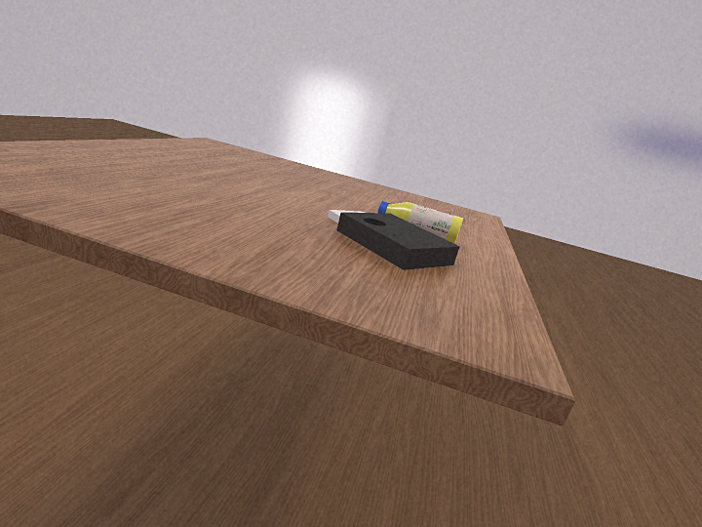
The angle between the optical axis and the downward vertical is 70°.
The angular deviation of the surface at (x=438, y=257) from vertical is 0°.
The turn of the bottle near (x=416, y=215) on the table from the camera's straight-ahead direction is 76°.
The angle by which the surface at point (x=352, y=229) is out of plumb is 0°.
